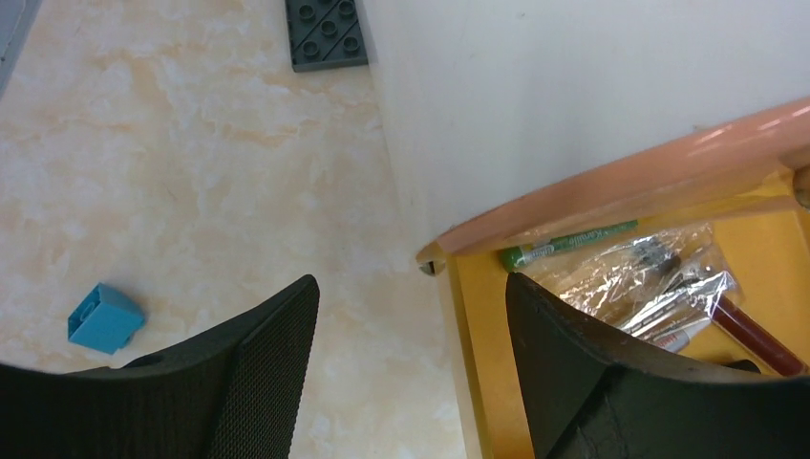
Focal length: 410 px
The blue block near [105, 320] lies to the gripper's left.
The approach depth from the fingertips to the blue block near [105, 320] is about 4.7 cm.
